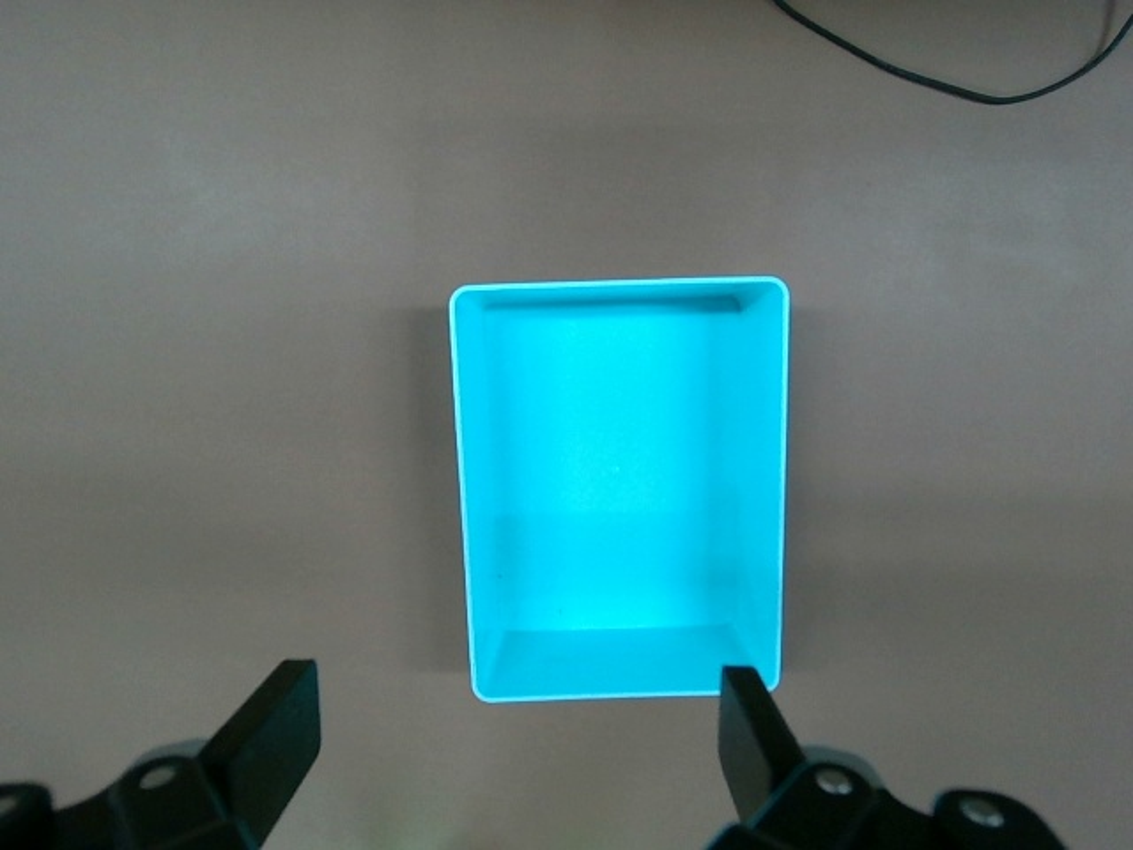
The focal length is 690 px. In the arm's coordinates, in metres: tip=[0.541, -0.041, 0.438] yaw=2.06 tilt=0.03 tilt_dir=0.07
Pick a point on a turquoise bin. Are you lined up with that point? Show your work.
Turquoise bin: at (624, 402)
Where the gripper would land: (559, 424)
Offset right in the image ≈ 0.056 m
Offset up in the image ≈ 0.019 m
Image right, in the arm's axes = (cos(yaw), sin(yaw)) = (cos(2.06), sin(2.06)) = (-0.470, 0.883)
Image up, in the arm's axes = (-sin(yaw), cos(yaw)) = (-0.883, -0.470)
Move = offset right × image right + offset up × image up = 0.056 × (-0.470, 0.883) + 0.019 × (-0.883, -0.470) = (-0.043, 0.041) m
New position = tip + move = (0.541, -0.041) + (-0.043, 0.041) = (0.498, 0.000) m
Length of the move = √((-0.043)² + 0.041²) = 0.059 m
Lined up (within 0.02 m)? 0.059 ≥ 0.02, so no
